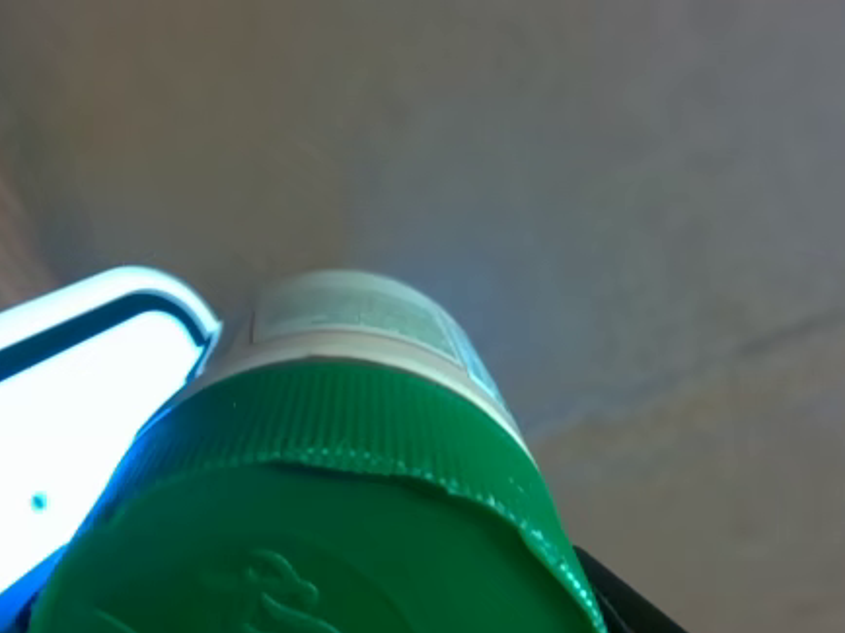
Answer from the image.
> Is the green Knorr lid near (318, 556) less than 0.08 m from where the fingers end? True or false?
true
